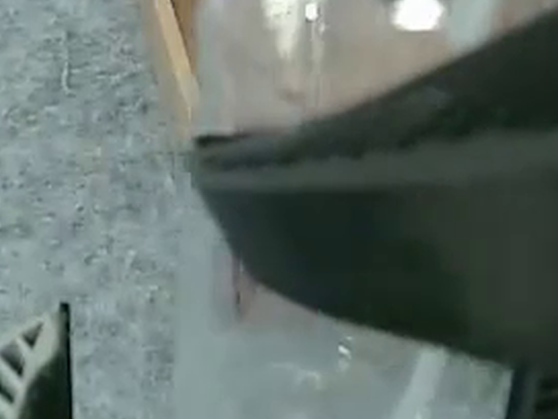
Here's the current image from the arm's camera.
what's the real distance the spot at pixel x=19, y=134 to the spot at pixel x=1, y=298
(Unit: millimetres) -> 63 mm
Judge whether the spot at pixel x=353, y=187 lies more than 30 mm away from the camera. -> yes
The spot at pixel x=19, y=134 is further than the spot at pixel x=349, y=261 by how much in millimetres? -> 225 mm
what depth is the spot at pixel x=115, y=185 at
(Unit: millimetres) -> 283 mm
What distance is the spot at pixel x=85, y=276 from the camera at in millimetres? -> 263 mm
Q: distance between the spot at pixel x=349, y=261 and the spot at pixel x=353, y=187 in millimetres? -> 7 mm
